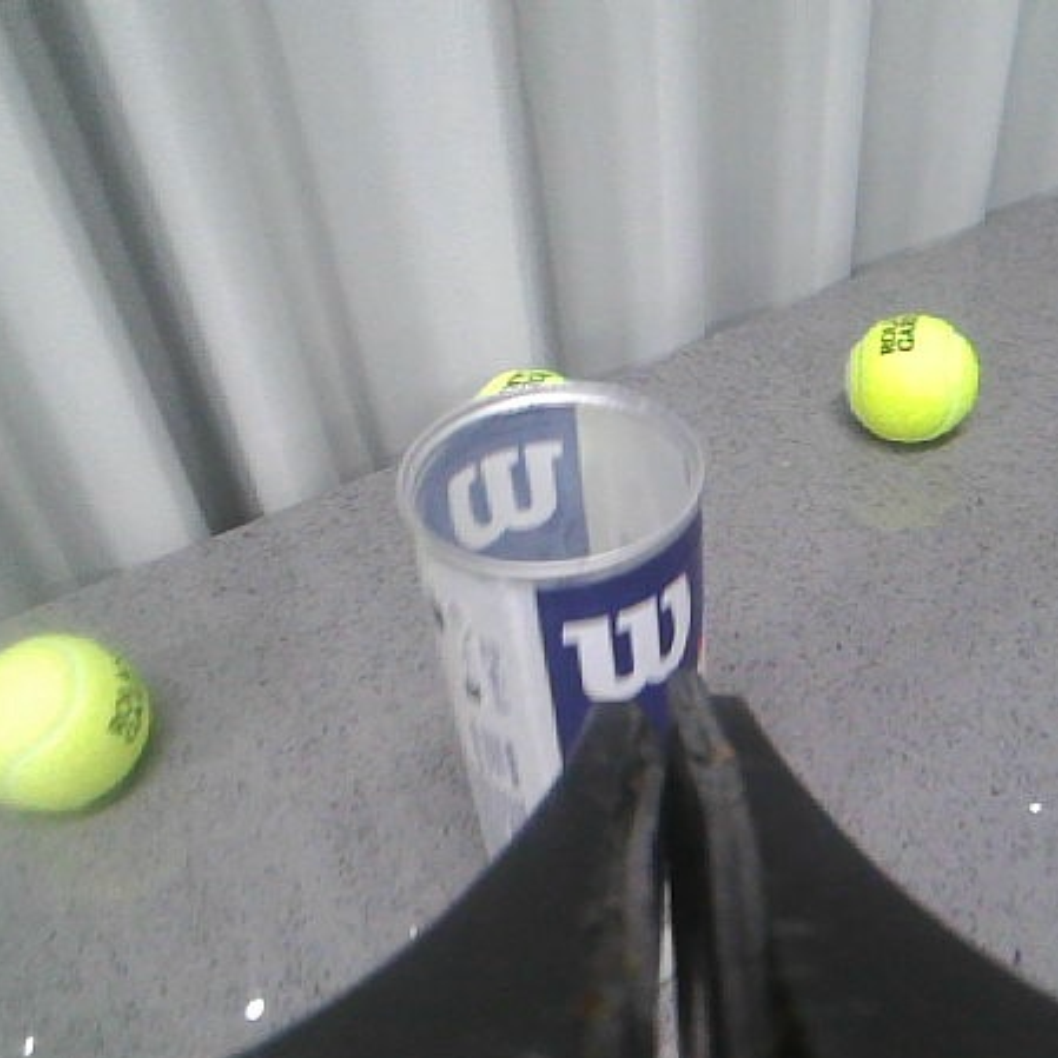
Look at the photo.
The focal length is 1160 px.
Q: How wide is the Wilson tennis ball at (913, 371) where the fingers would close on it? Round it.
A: 3 inches
